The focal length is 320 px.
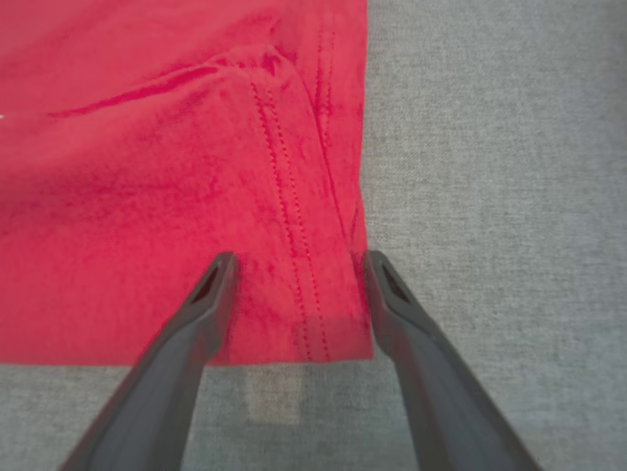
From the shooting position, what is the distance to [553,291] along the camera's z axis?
0.112m

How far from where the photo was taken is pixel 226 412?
0.323 feet

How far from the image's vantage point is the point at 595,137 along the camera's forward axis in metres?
0.129

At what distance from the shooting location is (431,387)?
0.068m

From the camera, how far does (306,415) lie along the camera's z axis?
0.326 ft

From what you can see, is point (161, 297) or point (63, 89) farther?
point (63, 89)

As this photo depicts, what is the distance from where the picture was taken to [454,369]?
0.069 metres

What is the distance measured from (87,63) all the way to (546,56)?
19.9 centimetres

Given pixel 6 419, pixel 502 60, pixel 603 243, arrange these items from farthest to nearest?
1. pixel 502 60
2. pixel 603 243
3. pixel 6 419

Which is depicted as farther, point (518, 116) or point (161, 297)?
point (518, 116)

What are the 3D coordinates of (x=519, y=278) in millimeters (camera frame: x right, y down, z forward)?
(68, 14, 113)

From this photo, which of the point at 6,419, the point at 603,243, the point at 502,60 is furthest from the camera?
the point at 502,60

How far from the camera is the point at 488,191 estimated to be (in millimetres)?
120

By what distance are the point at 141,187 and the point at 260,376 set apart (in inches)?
3.07

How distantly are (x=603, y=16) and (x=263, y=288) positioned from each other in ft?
0.645

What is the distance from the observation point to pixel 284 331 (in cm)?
10.4

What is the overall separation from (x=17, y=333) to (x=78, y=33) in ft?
0.438

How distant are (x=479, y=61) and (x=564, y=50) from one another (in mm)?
40

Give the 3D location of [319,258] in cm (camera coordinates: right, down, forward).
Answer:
(0.2, 0.8, 10.7)

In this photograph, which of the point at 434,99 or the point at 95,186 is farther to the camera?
the point at 434,99

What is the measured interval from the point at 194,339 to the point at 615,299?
13.4cm

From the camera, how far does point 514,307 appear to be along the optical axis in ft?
0.361

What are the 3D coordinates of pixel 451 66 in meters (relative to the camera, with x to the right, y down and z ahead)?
(0.057, -0.070, 0.137)
